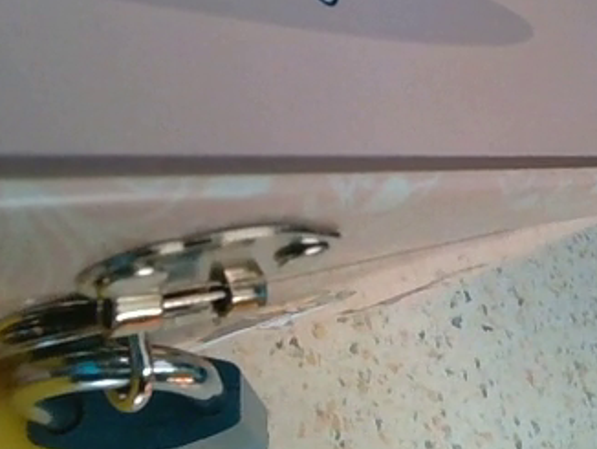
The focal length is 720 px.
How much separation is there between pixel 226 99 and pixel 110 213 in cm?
1.2

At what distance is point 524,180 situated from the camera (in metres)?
0.074

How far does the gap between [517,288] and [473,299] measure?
0.072 feet

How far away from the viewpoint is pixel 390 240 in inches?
3.04

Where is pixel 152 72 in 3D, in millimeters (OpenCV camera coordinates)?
(-10, -10, 48)

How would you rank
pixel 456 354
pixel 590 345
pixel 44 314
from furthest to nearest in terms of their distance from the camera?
pixel 590 345
pixel 456 354
pixel 44 314

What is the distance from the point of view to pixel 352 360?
16.4 centimetres

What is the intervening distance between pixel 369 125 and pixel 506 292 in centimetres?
16.0

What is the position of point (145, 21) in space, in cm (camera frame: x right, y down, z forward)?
(-1.1, -1.4, 5.0)

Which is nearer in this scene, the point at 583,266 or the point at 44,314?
the point at 44,314

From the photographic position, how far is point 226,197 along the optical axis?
5.0cm

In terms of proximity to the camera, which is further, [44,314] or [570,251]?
[570,251]

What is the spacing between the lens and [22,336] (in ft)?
0.232

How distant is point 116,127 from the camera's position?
0.147 ft

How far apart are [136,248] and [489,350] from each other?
156 millimetres

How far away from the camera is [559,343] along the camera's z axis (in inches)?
8.44

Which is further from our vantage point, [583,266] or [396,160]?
[583,266]

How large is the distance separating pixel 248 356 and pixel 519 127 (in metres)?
0.088

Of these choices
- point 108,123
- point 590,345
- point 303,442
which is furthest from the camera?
point 590,345

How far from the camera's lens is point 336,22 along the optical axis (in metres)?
0.063

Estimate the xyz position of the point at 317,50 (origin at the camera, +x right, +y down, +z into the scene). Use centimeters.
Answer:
(0.2, -1.5, 6.0)

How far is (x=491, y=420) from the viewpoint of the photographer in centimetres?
18.3

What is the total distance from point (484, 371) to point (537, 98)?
0.122 m
